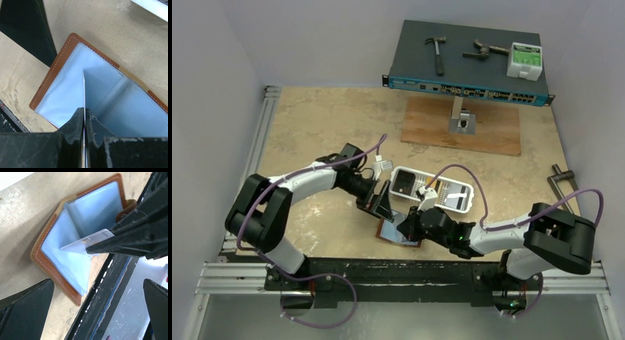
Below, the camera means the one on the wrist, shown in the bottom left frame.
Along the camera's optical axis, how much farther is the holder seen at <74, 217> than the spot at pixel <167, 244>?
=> Around 1.3 inches.
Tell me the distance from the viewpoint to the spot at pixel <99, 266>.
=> Around 10.6 inches.
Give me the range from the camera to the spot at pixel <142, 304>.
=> Around 20.4 inches.
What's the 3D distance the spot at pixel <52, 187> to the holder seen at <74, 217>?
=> Around 1.5 inches.
